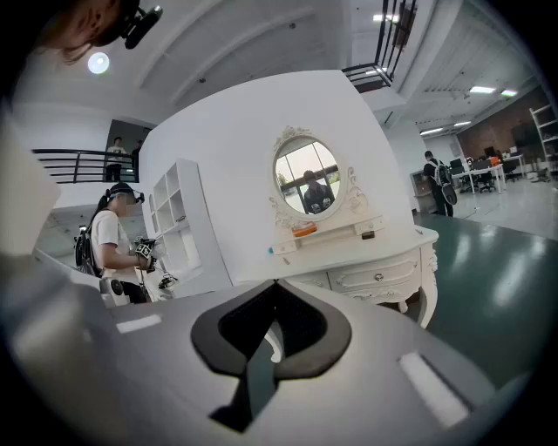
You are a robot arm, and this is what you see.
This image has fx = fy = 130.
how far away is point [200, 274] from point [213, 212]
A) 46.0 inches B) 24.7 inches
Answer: B
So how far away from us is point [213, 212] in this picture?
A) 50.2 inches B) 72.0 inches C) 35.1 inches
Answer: A
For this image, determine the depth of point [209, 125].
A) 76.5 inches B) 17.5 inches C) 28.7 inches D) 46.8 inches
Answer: D
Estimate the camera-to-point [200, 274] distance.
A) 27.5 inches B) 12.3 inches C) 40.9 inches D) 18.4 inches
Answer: C
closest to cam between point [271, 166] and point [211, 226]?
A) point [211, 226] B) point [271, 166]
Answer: B
